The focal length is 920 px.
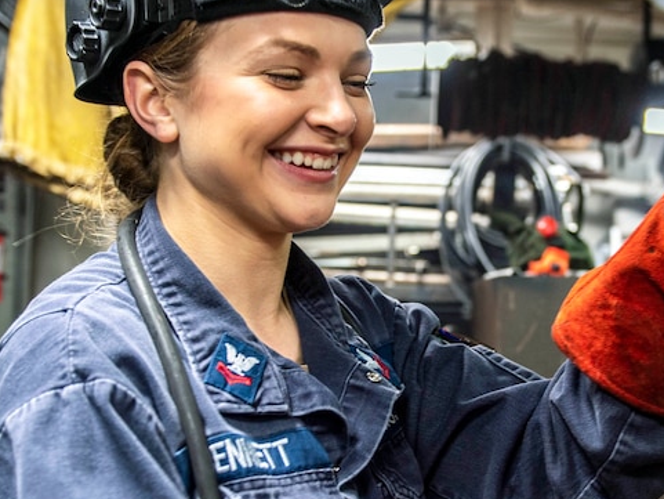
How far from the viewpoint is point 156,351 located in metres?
1.07

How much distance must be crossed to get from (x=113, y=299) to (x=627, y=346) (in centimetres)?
65

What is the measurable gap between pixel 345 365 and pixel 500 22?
221 inches

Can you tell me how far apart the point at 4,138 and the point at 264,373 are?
3677 millimetres

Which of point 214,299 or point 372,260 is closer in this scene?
point 214,299

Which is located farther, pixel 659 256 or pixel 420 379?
pixel 420 379

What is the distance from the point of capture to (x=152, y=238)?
1.25m

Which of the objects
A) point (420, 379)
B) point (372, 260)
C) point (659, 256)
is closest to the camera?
point (659, 256)

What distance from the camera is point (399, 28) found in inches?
250

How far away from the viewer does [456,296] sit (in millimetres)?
4962

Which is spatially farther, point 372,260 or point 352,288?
point 372,260

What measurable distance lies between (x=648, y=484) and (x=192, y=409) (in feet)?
2.19

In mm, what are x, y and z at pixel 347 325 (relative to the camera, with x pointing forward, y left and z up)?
(1386, -25, -114)

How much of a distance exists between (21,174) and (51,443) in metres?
4.14

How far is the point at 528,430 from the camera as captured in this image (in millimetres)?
1335

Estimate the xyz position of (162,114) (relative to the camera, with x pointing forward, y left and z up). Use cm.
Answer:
(129, 22, 18)

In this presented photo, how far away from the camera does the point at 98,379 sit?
0.97 m

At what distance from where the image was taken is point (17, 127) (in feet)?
14.8

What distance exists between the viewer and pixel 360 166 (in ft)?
22.0

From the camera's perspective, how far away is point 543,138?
542cm

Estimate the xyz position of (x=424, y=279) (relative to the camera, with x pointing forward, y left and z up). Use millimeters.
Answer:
(5026, -512, -167)

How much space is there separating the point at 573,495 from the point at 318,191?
559mm

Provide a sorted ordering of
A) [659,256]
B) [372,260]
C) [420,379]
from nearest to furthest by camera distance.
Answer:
[659,256] → [420,379] → [372,260]
